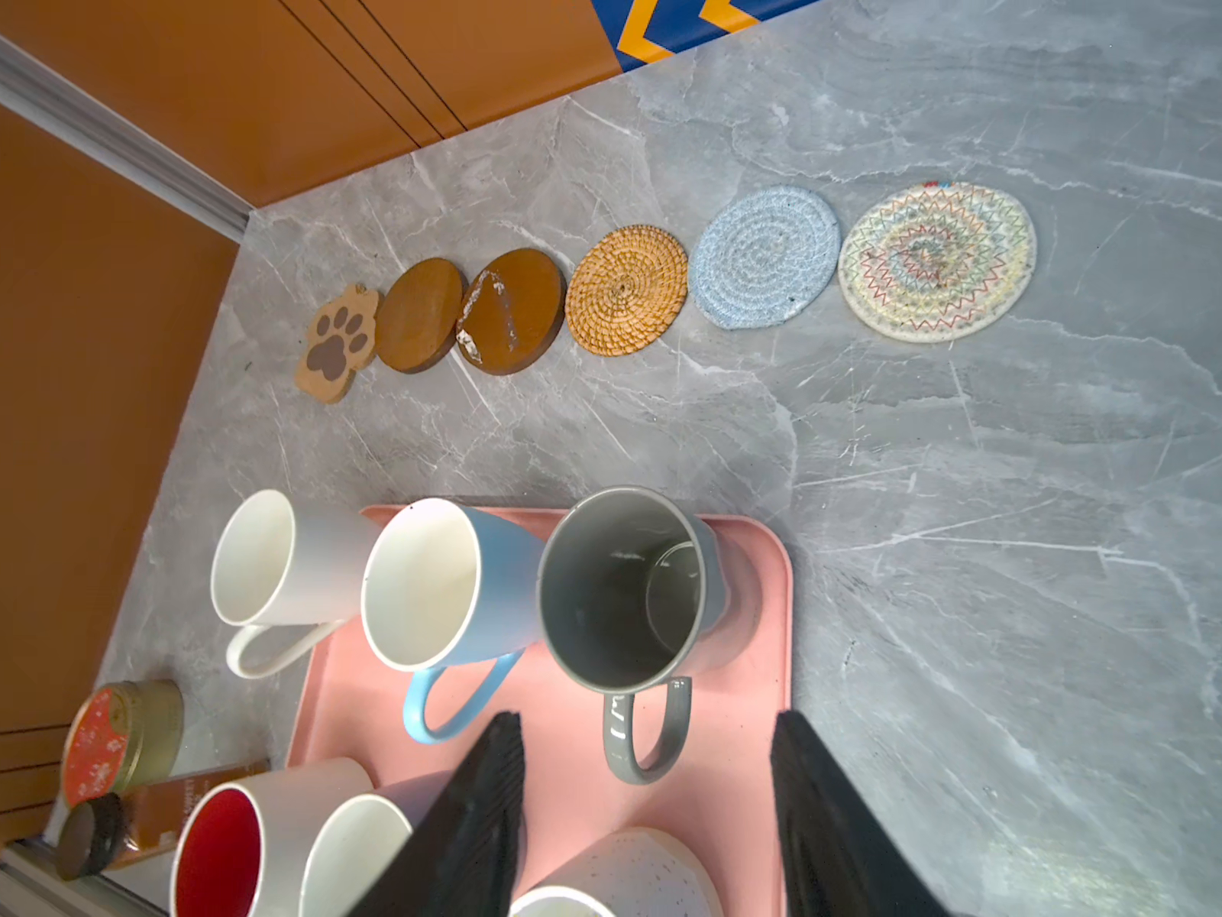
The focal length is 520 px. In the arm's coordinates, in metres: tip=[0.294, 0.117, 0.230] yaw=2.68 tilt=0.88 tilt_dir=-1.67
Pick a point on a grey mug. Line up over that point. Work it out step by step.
Grey mug: at (644, 587)
Going straight down, the gripper lands at: (807, 671)
Offset right in the picture: about -0.092 m
Offset up in the picture: about 0.046 m
Picture right, in the arm's axes = (cos(yaw), sin(yaw)) = (cos(2.68), sin(2.68)) = (-0.895, 0.445)
Picture up, in the arm's axes = (-sin(yaw), cos(yaw)) = (-0.445, -0.895)
Move = offset right * picture right + offset up * picture up = -0.092 * (-0.895, 0.445) + 0.046 * (-0.445, -0.895) = (0.062, -0.082) m
Target = tip + move = (0.294, 0.117) + (0.062, -0.082) = (0.356, 0.035) m
Distance to move = sqrt(0.062^2 + (-0.082)^2) = 0.103 m
Lined up to begin with (within 0.02 m)? 0.103 >= 0.02, so no
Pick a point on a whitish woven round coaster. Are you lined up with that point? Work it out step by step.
Whitish woven round coaster: at (935, 272)
Going straight down, the gripper lands at: (807, 671)
Offset right in the picture: about 0.098 m
Offset up in the picture: about 0.211 m
Picture right, in the arm's axes = (cos(yaw), sin(yaw)) = (cos(2.68), sin(2.68)) = (-0.895, 0.445)
Picture up, in the arm's axes = (-sin(yaw), cos(yaw)) = (-0.445, -0.895)
Move = offset right * picture right + offset up * picture up = 0.098 * (-0.895, 0.445) + 0.211 * (-0.445, -0.895) = (-0.182, -0.145) m
Target = tip + move = (0.294, 0.117) + (-0.182, -0.145) = (0.112, -0.028) m
Distance to move = sqrt((-0.182)^2 + (-0.145)^2) = 0.233 m
Lined up (within 0.02 m)? 0.233 >= 0.02, so no
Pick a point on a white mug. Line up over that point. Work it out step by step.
White mug: at (293, 549)
Going straight down, the gripper lands at: (807, 671)
Offset right in the picture: about -0.291 m
Offset up in the picture: about 0.069 m
Picture right, in the arm's axes = (cos(yaw), sin(yaw)) = (cos(2.68), sin(2.68)) = (-0.895, 0.445)
Picture up, in the arm's axes = (-sin(yaw), cos(yaw)) = (-0.445, -0.895)
Move = offset right * picture right + offset up * picture up = -0.291 * (-0.895, 0.445) + 0.069 * (-0.445, -0.895) = (0.230, -0.191) m
Target = tip + move = (0.294, 0.117) + (0.230, -0.191) = (0.524, -0.074) m
Distance to move = sqrt(0.230^2 + (-0.191)^2) = 0.299 m
Lined up to begin with (within 0.02 m)? 0.299 >= 0.02, so no
